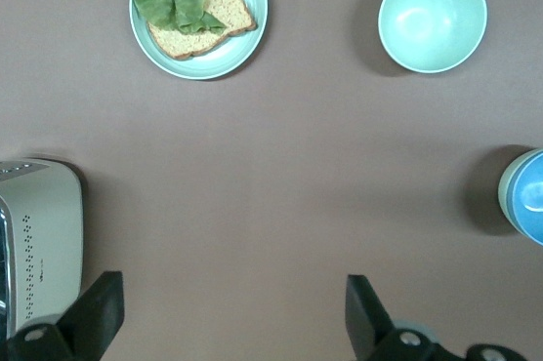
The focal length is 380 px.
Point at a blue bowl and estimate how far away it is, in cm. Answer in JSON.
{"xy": [541, 199], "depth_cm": 53.0}
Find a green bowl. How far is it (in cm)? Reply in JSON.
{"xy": [502, 198], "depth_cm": 51.9}
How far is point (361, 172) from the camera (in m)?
0.569
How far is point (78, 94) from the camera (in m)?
0.592
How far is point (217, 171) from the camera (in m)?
0.588
